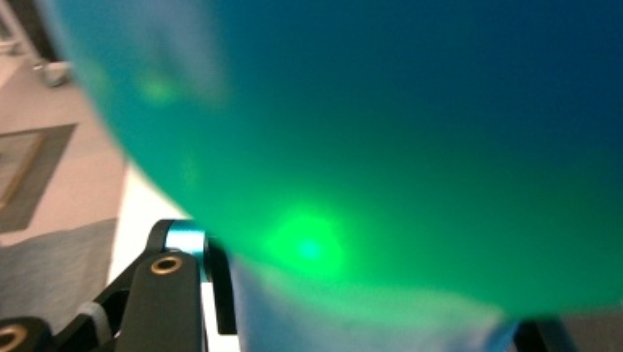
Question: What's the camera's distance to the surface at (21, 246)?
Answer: Approx. 34.4 cm.

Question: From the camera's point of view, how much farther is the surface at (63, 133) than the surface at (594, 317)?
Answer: Approx. 148.1 cm.

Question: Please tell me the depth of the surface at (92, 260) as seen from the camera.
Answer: Approx. 33.6 cm.

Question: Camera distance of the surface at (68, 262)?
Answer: Approx. 32.9 cm.

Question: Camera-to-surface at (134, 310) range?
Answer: Approx. 6.0 cm.

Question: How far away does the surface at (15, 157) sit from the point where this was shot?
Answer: Approx. 141.6 cm.

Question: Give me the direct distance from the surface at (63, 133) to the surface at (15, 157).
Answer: Approx. 20.7 cm.

